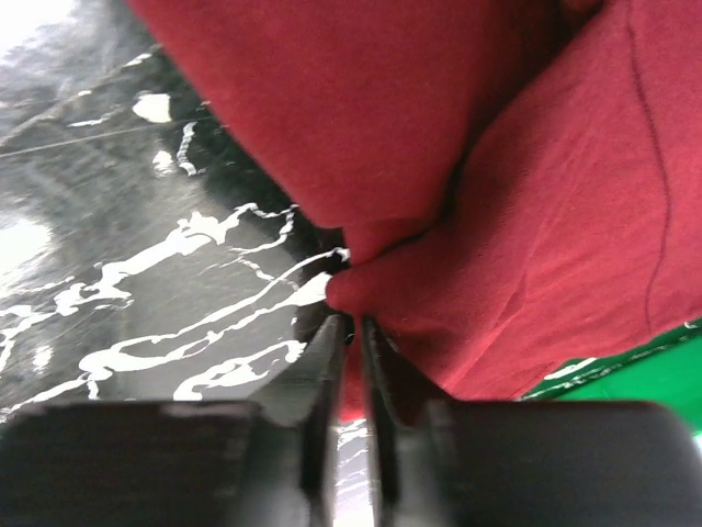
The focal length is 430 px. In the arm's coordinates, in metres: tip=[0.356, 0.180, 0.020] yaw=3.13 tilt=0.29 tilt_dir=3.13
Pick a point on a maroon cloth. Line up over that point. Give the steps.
Maroon cloth: pixel (554, 255)
Spot straight below the gripper: (350, 324)
Gap right in the picture ≈ 0.077 m
Gap up in the picture ≈ 0.011 m
Picture right, in the arm's axes = (cos(yaw), sin(yaw)) = (cos(3.13), sin(3.13)) = (-1.000, 0.012)
Picture up, in the arm's axes = (-sin(yaw), cos(yaw)) = (-0.012, -1.000)
Move = gap right × picture right + gap up × picture up = 0.077 × (-1.000, 0.012) + 0.011 × (-0.012, -1.000) = (-0.077, -0.010) m
Goal = tip + move = (0.356, 0.180) + (-0.077, -0.010) = (0.279, 0.170) m
Distance to move = √((-0.077)² + (-0.010)²) = 0.078 m
Already lined up (within 0.02 m)? 0.078 ≥ 0.02, so no
